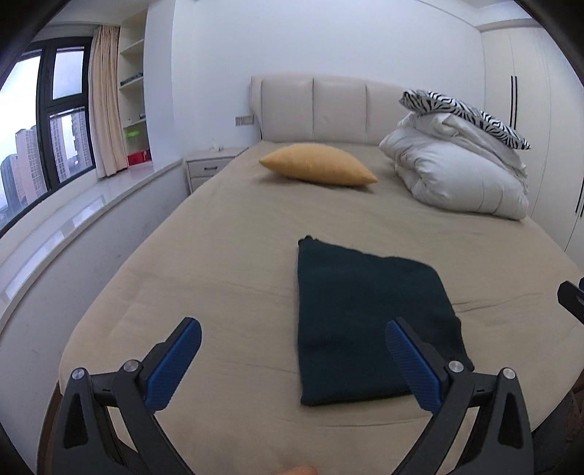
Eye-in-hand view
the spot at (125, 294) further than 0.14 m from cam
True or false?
True
